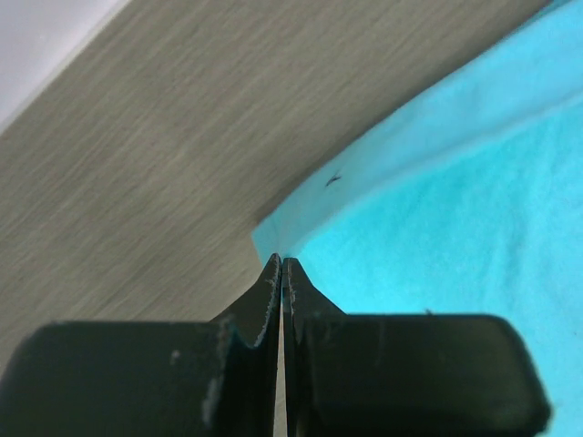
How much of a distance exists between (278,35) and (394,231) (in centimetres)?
16.5

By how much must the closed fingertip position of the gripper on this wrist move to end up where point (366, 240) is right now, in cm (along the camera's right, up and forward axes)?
(5.7, 0.4, 10.9)

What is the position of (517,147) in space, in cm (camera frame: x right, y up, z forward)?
(15.2, 5.0, 23.9)

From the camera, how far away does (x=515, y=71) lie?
23.5 centimetres

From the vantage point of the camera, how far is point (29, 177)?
0.959ft

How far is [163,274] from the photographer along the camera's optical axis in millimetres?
284

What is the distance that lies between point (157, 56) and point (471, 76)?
0.228 m

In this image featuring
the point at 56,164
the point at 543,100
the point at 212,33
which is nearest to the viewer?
the point at 543,100

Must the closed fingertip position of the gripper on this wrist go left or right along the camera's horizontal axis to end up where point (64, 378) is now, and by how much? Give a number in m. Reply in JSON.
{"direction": "left", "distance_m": 0.017}

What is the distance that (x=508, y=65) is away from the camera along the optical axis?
0.774 feet

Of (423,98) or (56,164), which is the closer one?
(423,98)

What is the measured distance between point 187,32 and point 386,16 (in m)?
0.146

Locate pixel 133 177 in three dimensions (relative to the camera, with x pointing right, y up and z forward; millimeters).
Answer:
(-125, 34, 281)

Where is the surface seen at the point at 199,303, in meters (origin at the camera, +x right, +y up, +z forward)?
(-0.074, -0.066, 0.282)

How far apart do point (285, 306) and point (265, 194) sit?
0.178 metres

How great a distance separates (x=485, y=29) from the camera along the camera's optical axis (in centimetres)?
24.0

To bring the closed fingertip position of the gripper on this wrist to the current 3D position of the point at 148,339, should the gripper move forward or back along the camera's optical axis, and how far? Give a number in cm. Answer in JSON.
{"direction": "back", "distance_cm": 11.6}

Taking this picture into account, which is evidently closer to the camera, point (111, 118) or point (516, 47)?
point (516, 47)

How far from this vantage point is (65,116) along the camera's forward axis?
28.4 cm

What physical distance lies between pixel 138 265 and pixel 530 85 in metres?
0.312

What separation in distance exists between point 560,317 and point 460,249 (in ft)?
0.275

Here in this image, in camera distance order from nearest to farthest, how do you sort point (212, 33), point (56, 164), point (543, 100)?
point (543, 100) < point (212, 33) < point (56, 164)

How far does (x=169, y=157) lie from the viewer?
27.6 centimetres

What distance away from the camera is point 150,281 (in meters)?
0.286

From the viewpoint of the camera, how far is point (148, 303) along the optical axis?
0.288 metres

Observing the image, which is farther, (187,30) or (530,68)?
(187,30)

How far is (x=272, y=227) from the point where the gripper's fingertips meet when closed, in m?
0.119
